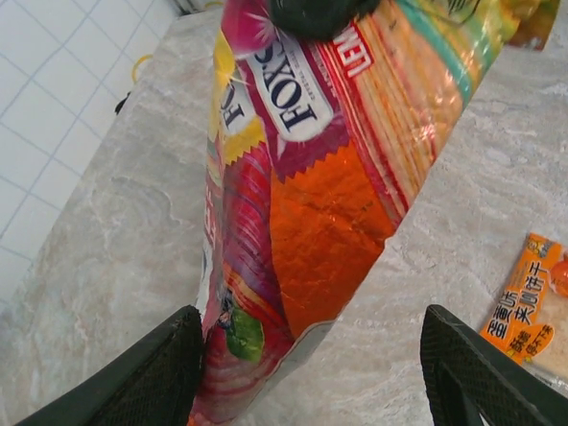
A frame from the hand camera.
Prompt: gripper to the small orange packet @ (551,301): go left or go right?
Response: right

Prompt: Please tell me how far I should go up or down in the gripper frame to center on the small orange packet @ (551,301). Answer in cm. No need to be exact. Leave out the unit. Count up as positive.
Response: -11

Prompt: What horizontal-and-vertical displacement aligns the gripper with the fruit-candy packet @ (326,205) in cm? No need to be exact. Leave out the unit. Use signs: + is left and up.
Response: (0, 4)

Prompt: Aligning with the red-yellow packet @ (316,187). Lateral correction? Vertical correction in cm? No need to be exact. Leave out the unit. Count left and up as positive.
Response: (0, 4)

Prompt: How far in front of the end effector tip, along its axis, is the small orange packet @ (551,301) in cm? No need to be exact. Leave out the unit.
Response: 12

